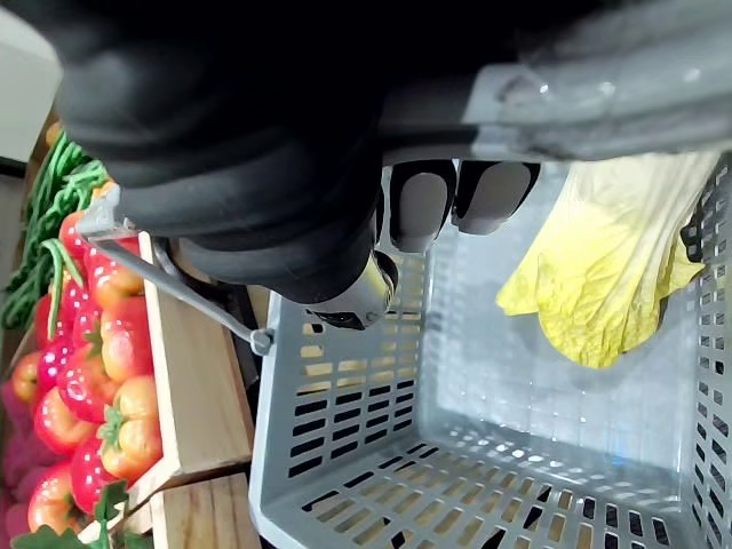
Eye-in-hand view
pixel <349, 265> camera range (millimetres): 74
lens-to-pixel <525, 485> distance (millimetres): 269
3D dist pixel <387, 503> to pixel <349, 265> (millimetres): 237
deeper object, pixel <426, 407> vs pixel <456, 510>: pixel <426, 407>
